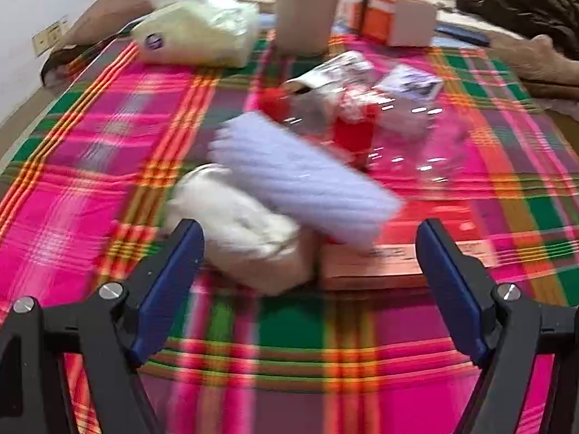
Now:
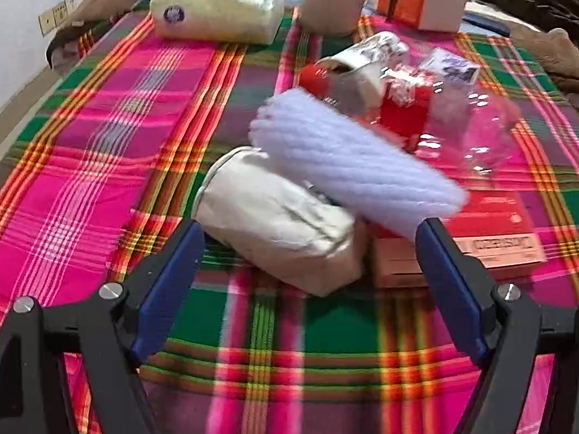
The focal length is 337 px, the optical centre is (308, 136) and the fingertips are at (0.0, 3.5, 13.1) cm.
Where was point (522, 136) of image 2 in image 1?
[484, 145]
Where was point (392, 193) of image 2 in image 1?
[329, 204]
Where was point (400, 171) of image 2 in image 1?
[338, 184]
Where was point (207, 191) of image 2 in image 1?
[173, 203]
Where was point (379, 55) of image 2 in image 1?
[341, 74]
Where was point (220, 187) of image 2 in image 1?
[183, 201]
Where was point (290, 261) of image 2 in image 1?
[241, 263]
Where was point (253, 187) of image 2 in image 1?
[211, 200]
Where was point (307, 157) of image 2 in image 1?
[255, 173]
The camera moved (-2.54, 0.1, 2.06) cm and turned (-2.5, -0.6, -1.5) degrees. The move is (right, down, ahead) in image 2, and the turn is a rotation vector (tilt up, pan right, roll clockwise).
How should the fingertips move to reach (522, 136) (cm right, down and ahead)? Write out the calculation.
Same point in image 1: (484, 145)
Lens distortion: too large to triangulate
Depth by eye ≈ 26.3 cm
Right of the camera ≈ 19.6 cm
Down from the camera ≈ 0.0 cm
Offset = (right, down, depth) − fingertips = (19.6, 0.0, 26.3) − (0.0, 3.5, 13.1) = (19.6, -3.5, 13.2) cm
If I closed now, would that point be between the fingertips? no
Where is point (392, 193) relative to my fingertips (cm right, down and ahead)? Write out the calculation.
Same point in image 1: (329, 204)
Lens distortion: small
Corrected for the turn = (329, 204) rotated by (2.5, 0.6, 1.5) degrees = (331, 189)
Disparity in x = 331 − 392 = -61 px
Pixels from centre = 331 − 308 = 23 px
Depth = (focal length × move right − pixels from centre × move ahead) / disparity = (337 × (-2.54) − 23 × 2.06) / (-61) = (-855.98 − 47.38) / (-61) = -903.36 / (-61) = 14.8 cm
Right of the camera = (x − centre x) × depth / focal length = (392 − 308) × 14.8 / 337 = 3.7 cm
Down from the camera = (y − centre y) × depth / focal length = (193 − 136) × 14.8 / 337 = 2.5 cm
Offset = (right, down, depth) − fingertips = (3.7, 2.5, 14.8) − (0.0, 3.5, 13.1) = (3.7, -1.0, 1.7) cm
If I closed now, would that point be between the fingertips? no
